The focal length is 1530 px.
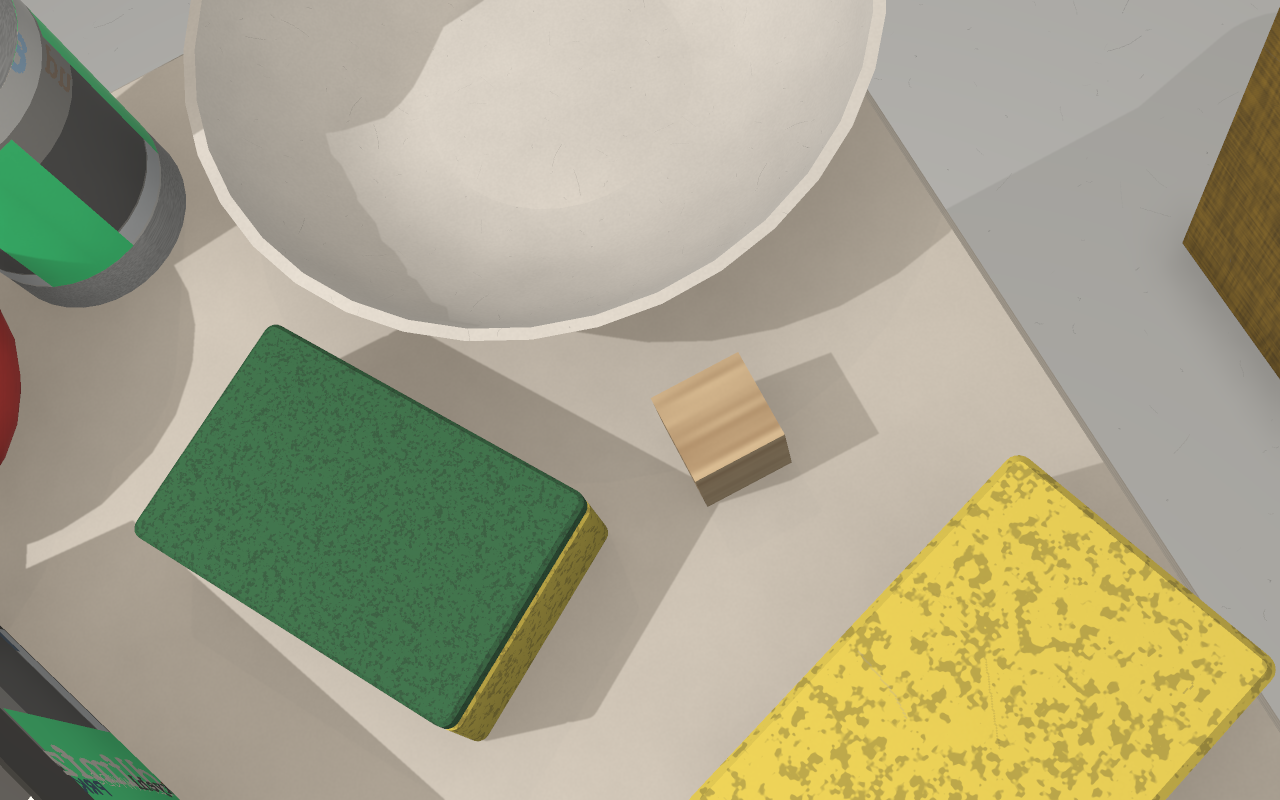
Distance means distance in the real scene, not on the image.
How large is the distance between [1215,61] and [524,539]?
0.936 metres

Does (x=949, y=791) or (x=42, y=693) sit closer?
(x=949, y=791)

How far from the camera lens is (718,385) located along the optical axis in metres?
0.352

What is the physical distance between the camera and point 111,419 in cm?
40.1

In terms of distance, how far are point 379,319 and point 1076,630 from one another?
0.167 meters

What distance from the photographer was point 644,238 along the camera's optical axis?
382 millimetres

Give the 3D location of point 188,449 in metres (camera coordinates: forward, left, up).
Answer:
(0.358, 0.106, -0.012)

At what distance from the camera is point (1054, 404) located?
0.361 m

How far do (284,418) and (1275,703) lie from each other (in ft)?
2.635

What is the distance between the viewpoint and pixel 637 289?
0.360 meters

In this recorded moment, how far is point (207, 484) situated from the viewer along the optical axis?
354 millimetres

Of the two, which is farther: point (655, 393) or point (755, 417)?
point (655, 393)

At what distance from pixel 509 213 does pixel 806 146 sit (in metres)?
0.082

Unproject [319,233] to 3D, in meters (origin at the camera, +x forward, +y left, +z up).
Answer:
(0.380, 0.080, 0.041)

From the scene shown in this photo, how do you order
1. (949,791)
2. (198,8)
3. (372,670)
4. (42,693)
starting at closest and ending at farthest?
(949,791) → (372,670) → (42,693) → (198,8)

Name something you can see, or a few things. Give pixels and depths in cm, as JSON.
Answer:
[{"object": "block", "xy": [723, 429], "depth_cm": 34.8}]

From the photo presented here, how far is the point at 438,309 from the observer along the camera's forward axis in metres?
0.365

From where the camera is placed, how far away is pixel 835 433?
36.7 centimetres
